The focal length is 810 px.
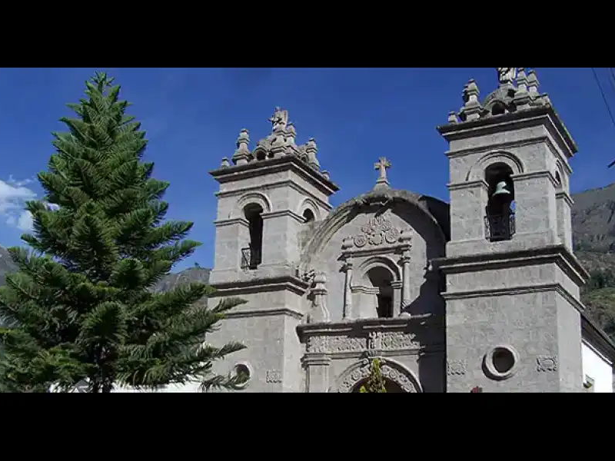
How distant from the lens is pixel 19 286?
40.5ft

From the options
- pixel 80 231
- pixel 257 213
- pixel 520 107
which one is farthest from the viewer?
pixel 257 213

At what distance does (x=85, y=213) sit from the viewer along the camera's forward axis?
12.1 m

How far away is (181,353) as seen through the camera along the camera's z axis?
1271 cm

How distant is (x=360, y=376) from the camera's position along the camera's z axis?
1549cm

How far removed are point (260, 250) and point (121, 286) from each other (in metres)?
5.73

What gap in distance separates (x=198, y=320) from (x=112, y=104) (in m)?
3.83

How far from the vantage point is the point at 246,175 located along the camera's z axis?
17.4 metres

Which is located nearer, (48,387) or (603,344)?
(48,387)

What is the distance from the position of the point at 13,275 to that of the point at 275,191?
622cm

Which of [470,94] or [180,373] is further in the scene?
[470,94]

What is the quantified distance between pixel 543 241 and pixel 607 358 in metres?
7.51

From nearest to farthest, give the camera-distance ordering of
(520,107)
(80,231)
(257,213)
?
1. (80,231)
2. (520,107)
3. (257,213)

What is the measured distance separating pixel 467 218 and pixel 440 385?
10.1 feet

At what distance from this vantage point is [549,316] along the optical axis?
13.5m

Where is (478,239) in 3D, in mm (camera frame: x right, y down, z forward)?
(3087, 160, 14554)

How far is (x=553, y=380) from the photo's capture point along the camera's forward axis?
1324cm

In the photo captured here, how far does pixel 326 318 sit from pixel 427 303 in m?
2.13

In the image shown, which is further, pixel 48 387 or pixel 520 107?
pixel 520 107

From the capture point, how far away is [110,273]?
491 inches

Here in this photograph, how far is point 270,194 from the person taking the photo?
1708cm

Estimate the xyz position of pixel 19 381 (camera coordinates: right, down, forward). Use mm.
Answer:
(-4264, 2238, 11965)

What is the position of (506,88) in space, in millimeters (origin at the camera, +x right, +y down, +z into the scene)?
(3776, -2684, 15263)
